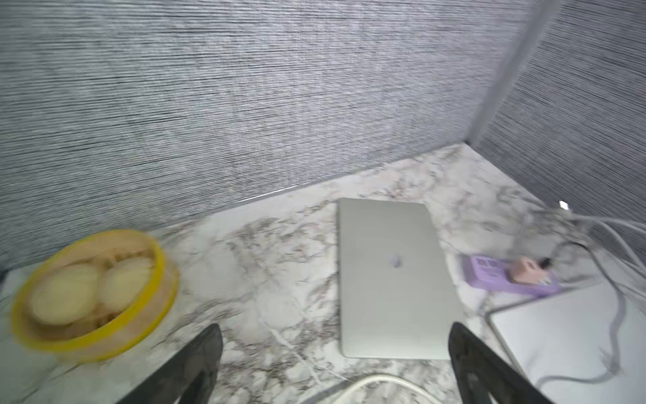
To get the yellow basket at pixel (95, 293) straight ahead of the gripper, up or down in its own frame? down
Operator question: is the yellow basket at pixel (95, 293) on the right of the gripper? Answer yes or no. no
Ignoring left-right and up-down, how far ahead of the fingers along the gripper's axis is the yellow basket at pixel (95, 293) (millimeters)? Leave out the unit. 155
